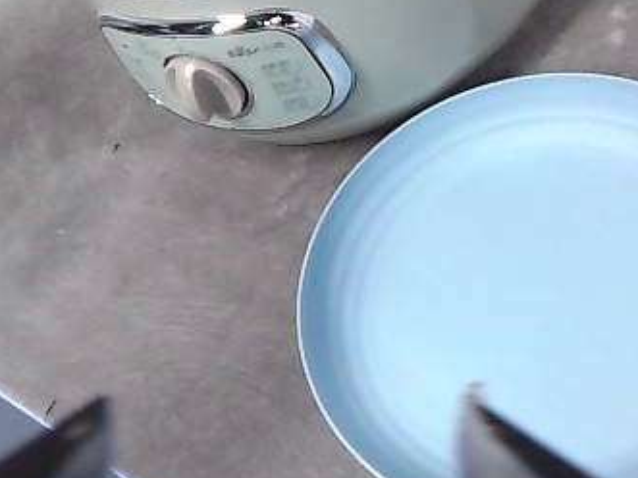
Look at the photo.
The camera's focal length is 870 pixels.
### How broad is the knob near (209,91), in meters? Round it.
0.04 meters

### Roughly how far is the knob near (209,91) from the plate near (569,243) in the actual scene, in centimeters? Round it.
17 centimeters

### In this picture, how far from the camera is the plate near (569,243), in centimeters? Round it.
37 centimeters

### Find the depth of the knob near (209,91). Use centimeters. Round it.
39 centimeters

